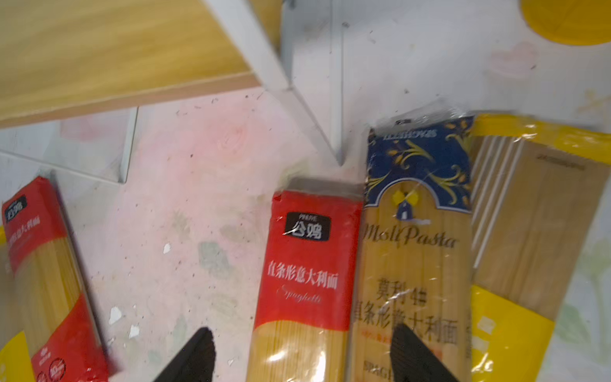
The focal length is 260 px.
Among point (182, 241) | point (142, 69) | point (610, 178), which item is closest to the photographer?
point (142, 69)

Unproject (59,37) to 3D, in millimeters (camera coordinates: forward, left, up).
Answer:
(161, 156, 91)

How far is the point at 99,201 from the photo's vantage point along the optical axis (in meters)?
0.354

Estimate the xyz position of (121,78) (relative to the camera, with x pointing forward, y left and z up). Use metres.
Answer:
(0.138, 0.099, 0.057)

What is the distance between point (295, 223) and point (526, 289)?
172mm

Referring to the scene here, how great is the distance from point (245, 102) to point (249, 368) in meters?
0.260

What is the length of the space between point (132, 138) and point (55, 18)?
207 mm

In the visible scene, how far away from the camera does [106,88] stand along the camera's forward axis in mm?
141

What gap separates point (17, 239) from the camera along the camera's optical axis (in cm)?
34.0

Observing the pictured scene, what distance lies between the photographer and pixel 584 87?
21.8 centimetres

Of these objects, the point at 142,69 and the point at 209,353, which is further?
the point at 142,69

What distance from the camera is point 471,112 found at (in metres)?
0.239

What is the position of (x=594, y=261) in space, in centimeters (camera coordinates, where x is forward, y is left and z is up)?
(19.7, -20.9, -4.7)

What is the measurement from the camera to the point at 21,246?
0.336 metres

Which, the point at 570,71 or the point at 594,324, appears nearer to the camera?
the point at 594,324

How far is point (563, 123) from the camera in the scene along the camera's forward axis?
21.8 centimetres

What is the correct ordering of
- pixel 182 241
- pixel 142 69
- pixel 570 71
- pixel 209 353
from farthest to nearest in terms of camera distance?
pixel 182 241 → pixel 570 71 → pixel 142 69 → pixel 209 353

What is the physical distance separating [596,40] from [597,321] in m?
0.202

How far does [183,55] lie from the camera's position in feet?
0.419

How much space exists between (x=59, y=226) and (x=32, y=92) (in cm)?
27.0

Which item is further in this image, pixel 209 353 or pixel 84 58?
pixel 84 58

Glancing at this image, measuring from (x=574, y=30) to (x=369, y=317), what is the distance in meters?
0.270

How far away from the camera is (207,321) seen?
10.97 inches
